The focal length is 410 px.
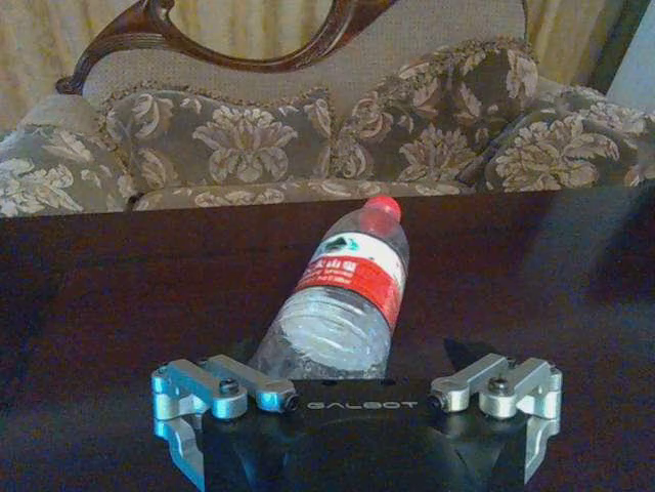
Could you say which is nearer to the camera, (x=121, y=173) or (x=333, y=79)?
(x=121, y=173)

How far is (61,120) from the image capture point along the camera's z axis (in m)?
1.086

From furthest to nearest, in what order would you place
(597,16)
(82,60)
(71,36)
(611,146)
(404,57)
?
(597,16) → (71,36) → (404,57) → (82,60) → (611,146)

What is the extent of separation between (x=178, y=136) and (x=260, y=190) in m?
0.278

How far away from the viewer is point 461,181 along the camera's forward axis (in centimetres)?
144.6

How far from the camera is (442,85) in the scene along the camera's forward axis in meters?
1.336

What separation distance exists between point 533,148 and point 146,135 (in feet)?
3.599

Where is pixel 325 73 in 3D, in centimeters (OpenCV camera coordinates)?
(-1.3, -63.8, 143.9)

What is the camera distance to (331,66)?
144.3 cm

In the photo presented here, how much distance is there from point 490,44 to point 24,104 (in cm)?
189.9

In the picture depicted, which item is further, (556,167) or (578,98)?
(578,98)

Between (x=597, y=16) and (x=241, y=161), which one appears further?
(x=597, y=16)

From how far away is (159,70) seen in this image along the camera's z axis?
49.16 inches

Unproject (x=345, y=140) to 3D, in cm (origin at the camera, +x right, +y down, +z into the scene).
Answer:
(5.4, -37.2, 135.7)

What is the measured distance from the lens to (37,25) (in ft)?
5.230

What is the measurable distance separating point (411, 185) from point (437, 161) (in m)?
0.126

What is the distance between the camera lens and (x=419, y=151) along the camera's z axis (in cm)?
136.9

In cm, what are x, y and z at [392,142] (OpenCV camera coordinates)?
(21.0, -36.1, 134.1)

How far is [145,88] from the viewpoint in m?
1.134

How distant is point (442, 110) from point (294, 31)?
87.1 cm

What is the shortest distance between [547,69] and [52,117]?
245.7cm

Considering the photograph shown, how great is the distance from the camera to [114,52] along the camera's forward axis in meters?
1.239

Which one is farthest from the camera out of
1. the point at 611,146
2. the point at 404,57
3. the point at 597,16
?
the point at 597,16
